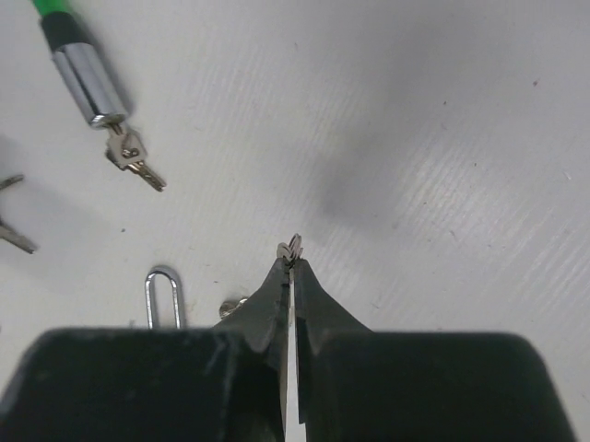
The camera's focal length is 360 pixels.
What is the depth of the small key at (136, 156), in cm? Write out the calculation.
Real size ≈ 1.7 cm
Edges: (124, 169), (144, 149)
Size in pixels = √((144 - 124)² + (169 - 149)²) = 28 px
Depth = focal length · real size / size in pixels = 360 · 1.7 / 28 = 21.9 cm
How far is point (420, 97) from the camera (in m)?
0.170
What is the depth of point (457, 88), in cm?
16.6
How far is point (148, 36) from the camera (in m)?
0.189
